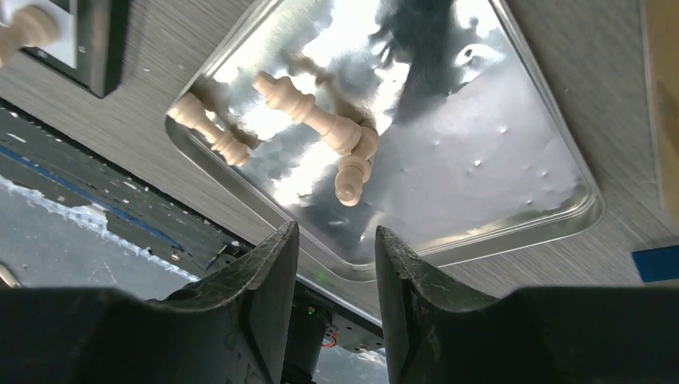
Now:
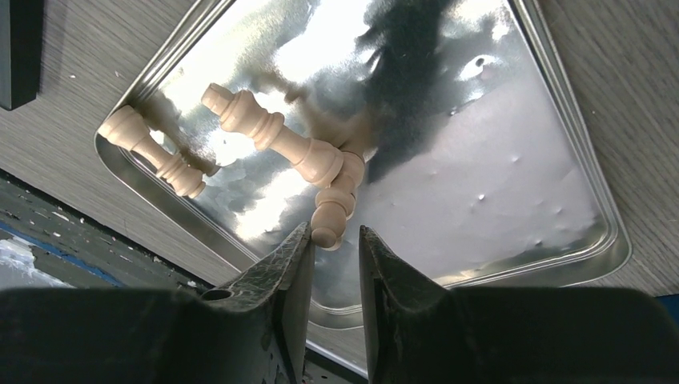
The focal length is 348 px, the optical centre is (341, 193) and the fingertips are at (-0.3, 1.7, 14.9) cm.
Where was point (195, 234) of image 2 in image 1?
[241, 199]
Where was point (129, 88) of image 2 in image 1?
[192, 78]
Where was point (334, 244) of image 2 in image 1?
[353, 198]
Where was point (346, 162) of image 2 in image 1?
[363, 134]
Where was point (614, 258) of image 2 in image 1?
[593, 215]
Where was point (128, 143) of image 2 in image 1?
[190, 122]
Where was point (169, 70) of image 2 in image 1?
[222, 63]
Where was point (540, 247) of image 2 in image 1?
[531, 207]
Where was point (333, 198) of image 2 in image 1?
[353, 162]
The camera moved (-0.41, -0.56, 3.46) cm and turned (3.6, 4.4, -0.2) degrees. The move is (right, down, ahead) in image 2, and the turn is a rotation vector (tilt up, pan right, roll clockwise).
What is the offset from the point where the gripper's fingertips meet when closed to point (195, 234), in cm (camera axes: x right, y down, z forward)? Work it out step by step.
Same point in image 1: (241, 199)
Lens distortion: small
With the camera's turn undone = (241, 199) rotated by (-3.6, -4.4, 0.2) degrees = (211, 221)
Disparity in x = 211 − 195 = 16 px
Pixels from centre = 211 − 341 = -130 px
Depth = (focal length × move right − pixels from centre × move ahead) ÷ disparity = (348 × (-0.41) − (-130) × 3.46) ÷ 16 = (-142.68 − (-449.8)) ÷ 16 = 307.12 ÷ 16 = 19.2 cm
Right of the camera = (x − centre x) × depth ÷ focal length = (195 − 341) × 19.2 ÷ 348 = -8.1 cm
Down from the camera = (y − centre y) × depth ÷ focal length = (234 − 193) × 19.2 ÷ 348 = 2.3 cm
Offset = (right, down, depth) − fingertips = (-8.1, 2.3, 19.2) − (-0.3, 1.7, 14.9) = (-7.8, 0.6, 4.3) cm
Would the fingertips close on that exact spot? no
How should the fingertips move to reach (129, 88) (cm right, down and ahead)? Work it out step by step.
Same point in image 1: (192, 78)
Lens distortion: small
With the camera's turn undone = (192, 78) rotated by (-3.6, -4.4, 0.2) degrees = (163, 98)
Disparity in x = 163 − 129 = 34 px
Pixels from centre = 163 − 341 = -178 px
Depth = (focal length × move right − pixels from centre × move ahead) ÷ disparity = (348 × (-0.41) − (-178) × 3.46) ÷ 34 = (-142.68 − (-615.88)) ÷ 34 = 473.2 ÷ 34 = 13.9 cm
Right of the camera = (x − centre x) × depth ÷ focal length = (129 − 341) × 13.9 ÷ 348 = -8.5 cm
Down from the camera = (y − centre y) × depth ÷ focal length = (88 − 193) × 13.9 ÷ 348 = -4.2 cm
Offset = (right, down, depth) − fingertips = (-8.5, -4.2, 13.9) − (-0.3, 1.7, 14.9) = (-8.2, -5.9, -1.0) cm
Would the fingertips close on that exact spot? no
